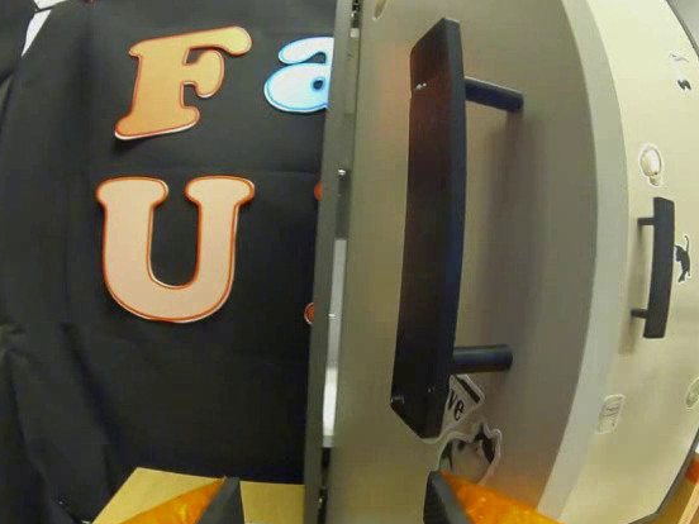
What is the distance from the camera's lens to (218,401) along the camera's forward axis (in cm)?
73.9

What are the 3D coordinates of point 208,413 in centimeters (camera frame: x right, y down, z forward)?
(-28.9, 34.7, 73.7)

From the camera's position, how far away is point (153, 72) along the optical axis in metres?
0.725

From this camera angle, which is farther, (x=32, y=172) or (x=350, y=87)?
(x=32, y=172)

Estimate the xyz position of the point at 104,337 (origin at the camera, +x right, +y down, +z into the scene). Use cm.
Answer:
(-50.2, 16.5, 70.7)

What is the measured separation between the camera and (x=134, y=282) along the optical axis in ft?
2.334

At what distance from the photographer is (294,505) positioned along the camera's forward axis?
62.0 cm

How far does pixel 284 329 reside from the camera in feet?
2.468

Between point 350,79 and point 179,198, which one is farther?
point 179,198

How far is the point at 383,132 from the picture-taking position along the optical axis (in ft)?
0.868

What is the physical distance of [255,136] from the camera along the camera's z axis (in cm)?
74.3

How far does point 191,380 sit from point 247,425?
15.8 cm

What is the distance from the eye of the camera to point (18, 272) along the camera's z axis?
62.3cm

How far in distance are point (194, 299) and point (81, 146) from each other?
0.459m

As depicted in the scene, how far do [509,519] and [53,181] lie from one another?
933mm

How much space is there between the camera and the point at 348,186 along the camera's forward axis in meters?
0.328

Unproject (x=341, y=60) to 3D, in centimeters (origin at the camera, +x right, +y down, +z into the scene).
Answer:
(-0.5, -20.7, 32.3)

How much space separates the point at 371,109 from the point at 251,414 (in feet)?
2.293

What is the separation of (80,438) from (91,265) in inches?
17.97

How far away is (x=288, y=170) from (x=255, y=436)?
2.010 ft

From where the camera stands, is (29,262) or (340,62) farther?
(29,262)
